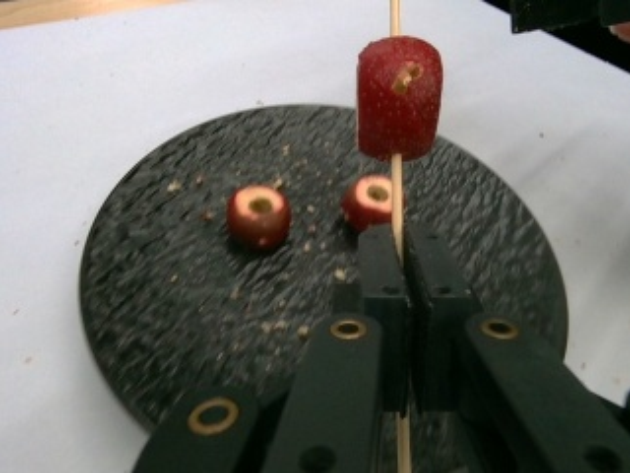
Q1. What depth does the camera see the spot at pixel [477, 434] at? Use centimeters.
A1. The depth is 6.8 cm.

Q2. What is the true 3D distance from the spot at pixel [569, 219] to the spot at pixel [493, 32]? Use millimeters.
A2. roughly 267 mm

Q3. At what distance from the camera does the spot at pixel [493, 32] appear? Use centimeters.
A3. 42.4 cm from the camera.

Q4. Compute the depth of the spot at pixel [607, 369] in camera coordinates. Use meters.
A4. About 0.185 m.

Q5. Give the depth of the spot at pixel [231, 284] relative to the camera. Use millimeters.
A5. It's roughly 186 mm from the lens.

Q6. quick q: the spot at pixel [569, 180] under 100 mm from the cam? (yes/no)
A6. No.

